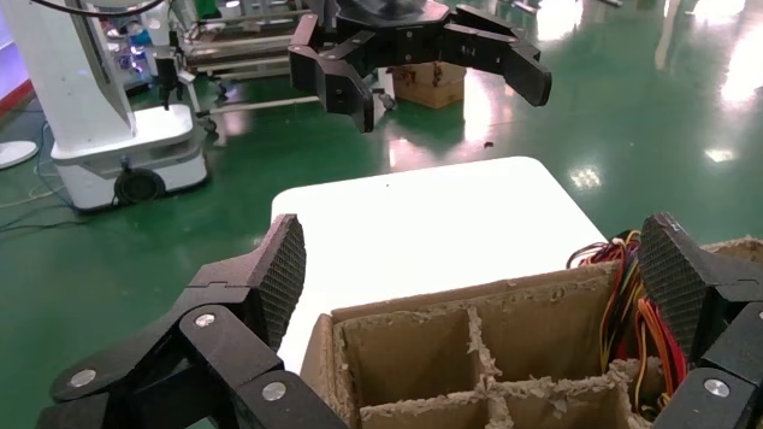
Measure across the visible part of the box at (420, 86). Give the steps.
Actual size: about 46.5 cm
Edge pixels: (393, 89), (464, 82)
Size in pixels = sqrt((464 - 393)^2 + (89 - 82)^2) = 71 px
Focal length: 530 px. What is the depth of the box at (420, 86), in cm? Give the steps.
Distance = focal length * actual size / size in pixels = 530 * 46.5 / 71 = 347.1 cm
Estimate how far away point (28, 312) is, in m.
1.907
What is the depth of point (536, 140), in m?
2.893
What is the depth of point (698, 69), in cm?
368.1
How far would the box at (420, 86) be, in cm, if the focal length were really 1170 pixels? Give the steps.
Distance = focal length * actual size / size in pixels = 1170 * 46.5 / 71 = 766.3 cm
